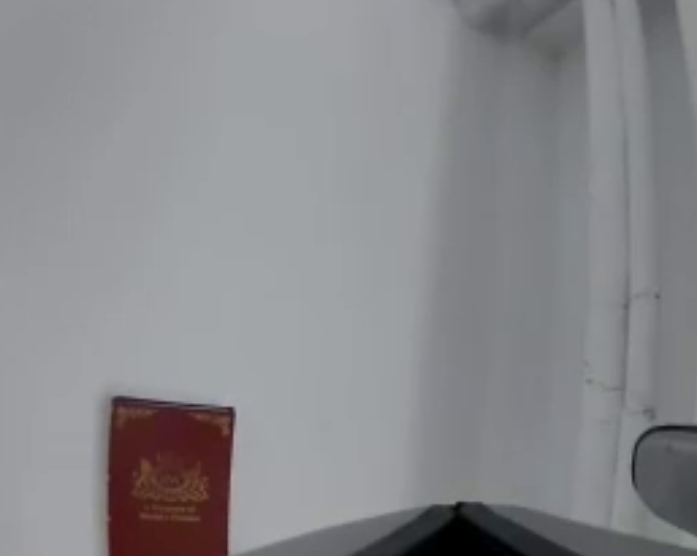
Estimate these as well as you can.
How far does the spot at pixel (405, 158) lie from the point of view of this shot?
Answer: Roughly 785 mm.
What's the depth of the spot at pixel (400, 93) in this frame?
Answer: Roughly 799 mm.
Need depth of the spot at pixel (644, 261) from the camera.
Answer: Roughly 459 mm.
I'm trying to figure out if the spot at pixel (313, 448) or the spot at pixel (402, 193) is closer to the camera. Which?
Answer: The spot at pixel (313, 448).
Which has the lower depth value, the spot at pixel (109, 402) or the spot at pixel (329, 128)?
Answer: The spot at pixel (109, 402).
